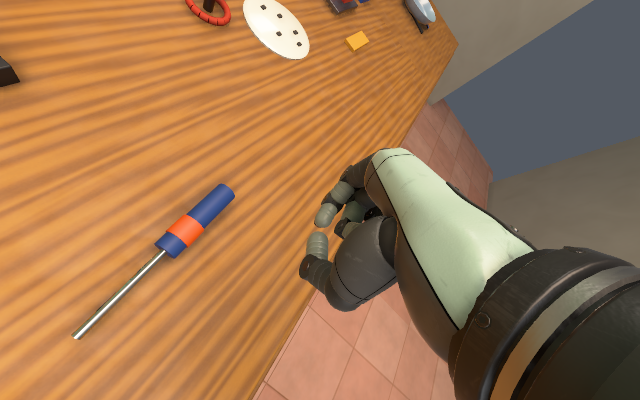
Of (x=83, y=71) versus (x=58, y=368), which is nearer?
(x=58, y=368)

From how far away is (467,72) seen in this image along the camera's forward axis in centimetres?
254.8

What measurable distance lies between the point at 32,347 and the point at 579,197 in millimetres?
3446

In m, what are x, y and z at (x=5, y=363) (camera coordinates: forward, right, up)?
(0.226, -0.299, -0.156)

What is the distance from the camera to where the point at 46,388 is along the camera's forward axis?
23.5 cm

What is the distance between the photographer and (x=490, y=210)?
293.2 cm

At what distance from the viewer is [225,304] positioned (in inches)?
13.62

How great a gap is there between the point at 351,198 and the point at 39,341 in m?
0.346

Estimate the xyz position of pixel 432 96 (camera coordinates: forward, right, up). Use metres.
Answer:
(2.860, 1.358, 1.249)

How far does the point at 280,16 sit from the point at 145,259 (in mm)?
619

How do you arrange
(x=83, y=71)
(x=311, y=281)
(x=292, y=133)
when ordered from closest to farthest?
1. (x=311, y=281)
2. (x=83, y=71)
3. (x=292, y=133)

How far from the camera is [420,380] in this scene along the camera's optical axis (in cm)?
151.4

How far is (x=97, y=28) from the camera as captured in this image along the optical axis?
14.10 inches

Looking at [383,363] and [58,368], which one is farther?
[383,363]

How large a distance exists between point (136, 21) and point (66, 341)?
472mm

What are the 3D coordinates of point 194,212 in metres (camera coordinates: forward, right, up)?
(0.330, -0.175, -0.017)

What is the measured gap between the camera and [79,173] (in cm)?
29.7

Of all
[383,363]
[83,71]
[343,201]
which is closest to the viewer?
[343,201]

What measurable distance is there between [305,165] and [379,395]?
1.450m

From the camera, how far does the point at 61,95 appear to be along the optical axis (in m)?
0.310

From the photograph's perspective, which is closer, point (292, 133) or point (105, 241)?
point (105, 241)

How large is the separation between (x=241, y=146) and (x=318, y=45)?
437 mm

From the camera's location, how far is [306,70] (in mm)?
610
